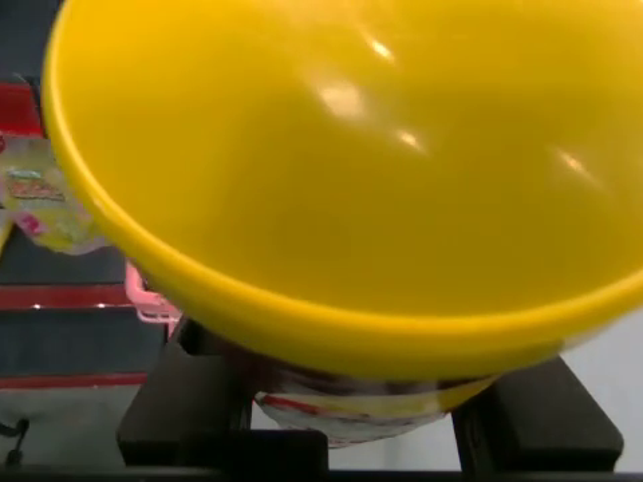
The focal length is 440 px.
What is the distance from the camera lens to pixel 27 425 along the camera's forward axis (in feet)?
3.26

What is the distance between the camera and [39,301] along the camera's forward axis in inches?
26.77

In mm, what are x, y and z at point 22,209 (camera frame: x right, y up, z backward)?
(-435, 46, -614)

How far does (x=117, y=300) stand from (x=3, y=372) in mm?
491

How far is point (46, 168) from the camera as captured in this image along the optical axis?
1.856ft

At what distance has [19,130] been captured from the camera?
33.9cm

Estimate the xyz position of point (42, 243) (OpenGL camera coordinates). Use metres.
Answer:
(-0.436, -0.003, -0.662)

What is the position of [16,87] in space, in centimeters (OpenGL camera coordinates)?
(-23.0, 11.6, -32.0)

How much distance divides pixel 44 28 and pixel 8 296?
19.22 inches

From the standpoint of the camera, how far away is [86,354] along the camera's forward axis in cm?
99.8

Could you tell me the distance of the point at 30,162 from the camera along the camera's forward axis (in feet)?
1.85

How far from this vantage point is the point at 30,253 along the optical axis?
0.68m

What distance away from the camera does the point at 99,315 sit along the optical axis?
3.385 ft

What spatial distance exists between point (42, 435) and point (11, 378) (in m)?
0.16

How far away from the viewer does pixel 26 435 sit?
0.98m

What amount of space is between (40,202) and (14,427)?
0.69 metres
